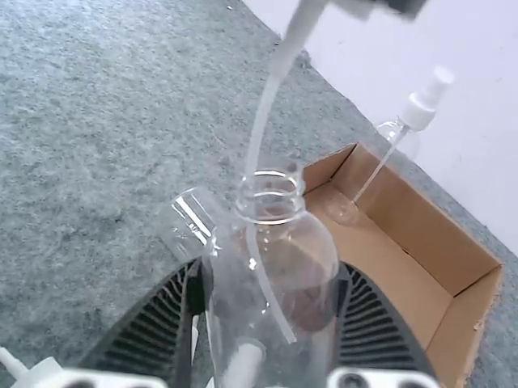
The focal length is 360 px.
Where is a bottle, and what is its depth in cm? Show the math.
Location: (295, 259)
Edges: (203, 275), (337, 275)
Span in the image = 337 - 203 = 134 px
Real span: about 4.4 cm
Distance = focal length * real span / span in the image = 360 * 4.4 / 134 = 11.8 cm
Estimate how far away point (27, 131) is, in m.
0.258
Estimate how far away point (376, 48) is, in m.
0.476
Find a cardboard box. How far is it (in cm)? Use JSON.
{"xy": [438, 276], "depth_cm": 31.8}
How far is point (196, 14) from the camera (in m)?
0.508
